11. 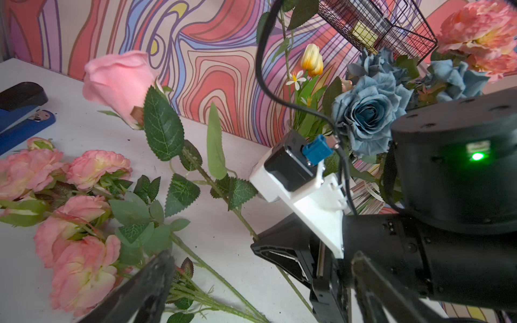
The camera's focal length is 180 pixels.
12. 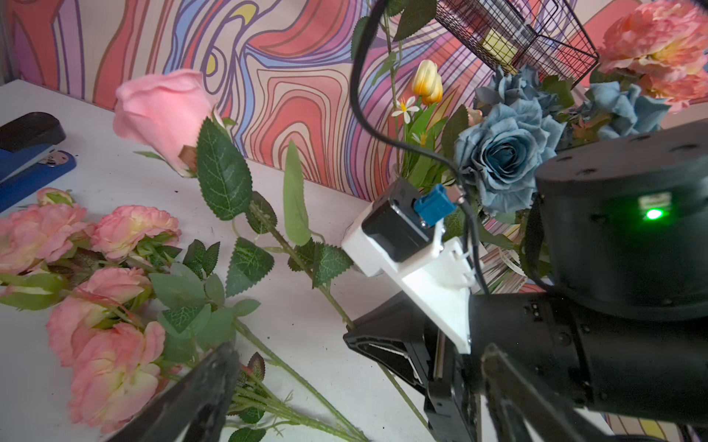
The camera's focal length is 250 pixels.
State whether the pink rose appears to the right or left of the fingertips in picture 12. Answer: left
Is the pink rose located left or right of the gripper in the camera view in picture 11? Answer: left
